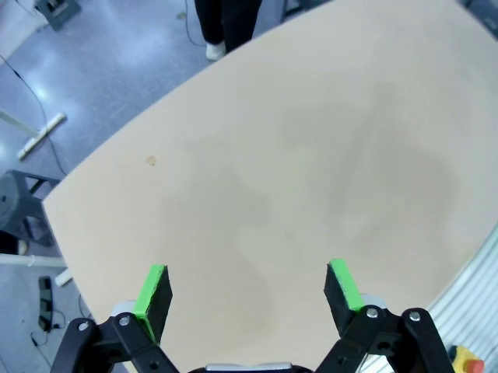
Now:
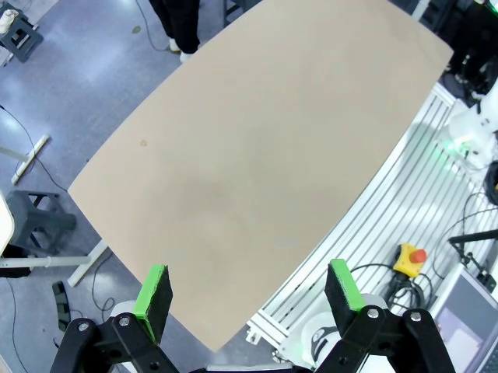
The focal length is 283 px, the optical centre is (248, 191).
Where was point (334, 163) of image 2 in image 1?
[421, 246]
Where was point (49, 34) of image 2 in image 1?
[88, 6]
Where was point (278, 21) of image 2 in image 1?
[367, 25]
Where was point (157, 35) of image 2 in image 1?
hidden
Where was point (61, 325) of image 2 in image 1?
[40, 322]
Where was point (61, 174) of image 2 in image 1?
[69, 160]
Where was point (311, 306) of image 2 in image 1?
out of view
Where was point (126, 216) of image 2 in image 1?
[109, 262]
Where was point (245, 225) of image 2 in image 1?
[280, 319]
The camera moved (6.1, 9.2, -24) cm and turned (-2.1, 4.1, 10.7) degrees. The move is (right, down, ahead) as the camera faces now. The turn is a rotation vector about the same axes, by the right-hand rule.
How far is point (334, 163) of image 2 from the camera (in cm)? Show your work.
Same point in image 1: (421, 246)
Lens distortion: too large to triangulate
Depth by eye: about 66.4 cm
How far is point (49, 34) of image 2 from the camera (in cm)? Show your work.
Same point in image 1: (88, 6)
Lens distortion: too large to triangulate
Depth by eye: about 198.9 cm
